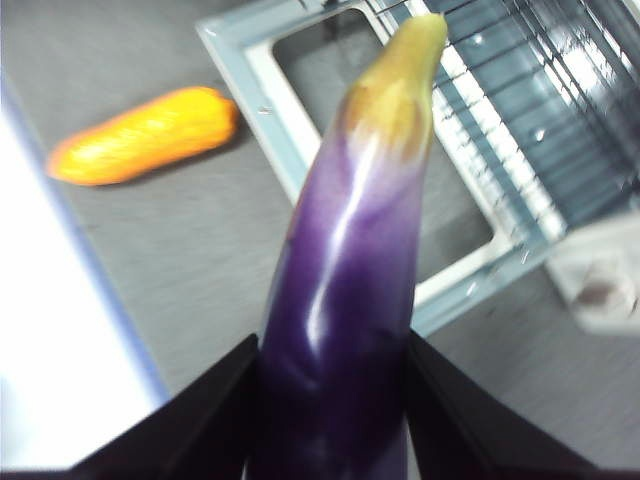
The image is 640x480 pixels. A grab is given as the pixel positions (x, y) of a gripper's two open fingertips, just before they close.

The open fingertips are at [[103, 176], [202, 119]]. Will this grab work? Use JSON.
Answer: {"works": false, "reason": "too_narrow"}

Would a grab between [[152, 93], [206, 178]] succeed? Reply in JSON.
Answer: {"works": true}

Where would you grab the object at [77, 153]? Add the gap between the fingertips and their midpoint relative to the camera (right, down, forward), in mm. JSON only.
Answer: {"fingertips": [[114, 108], [193, 185]], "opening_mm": 88, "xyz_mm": [-137, -73, 358]}

